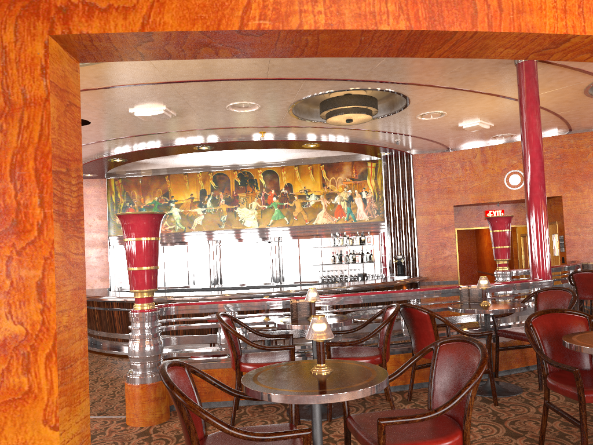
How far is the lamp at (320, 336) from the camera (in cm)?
231.5
